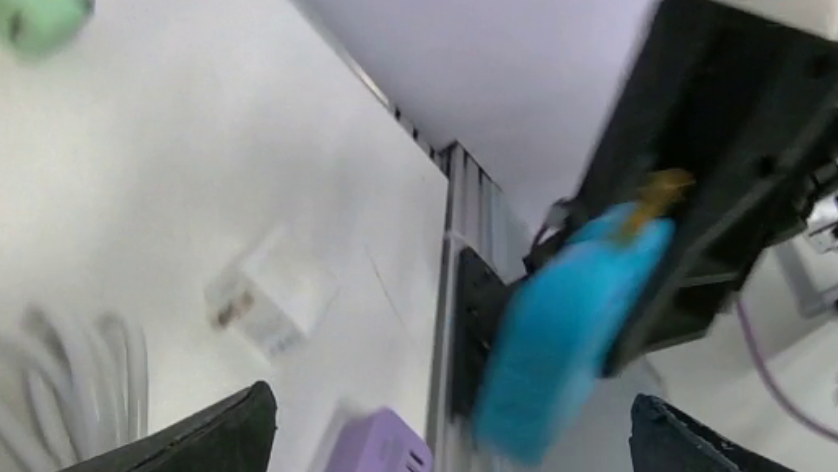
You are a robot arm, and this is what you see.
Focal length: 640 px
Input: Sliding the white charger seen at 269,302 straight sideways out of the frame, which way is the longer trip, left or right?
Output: Right
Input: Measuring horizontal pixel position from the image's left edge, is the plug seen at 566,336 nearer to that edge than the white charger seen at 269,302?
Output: No
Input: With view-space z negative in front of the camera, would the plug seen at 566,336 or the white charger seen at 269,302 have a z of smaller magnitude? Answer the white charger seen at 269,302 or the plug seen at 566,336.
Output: The plug
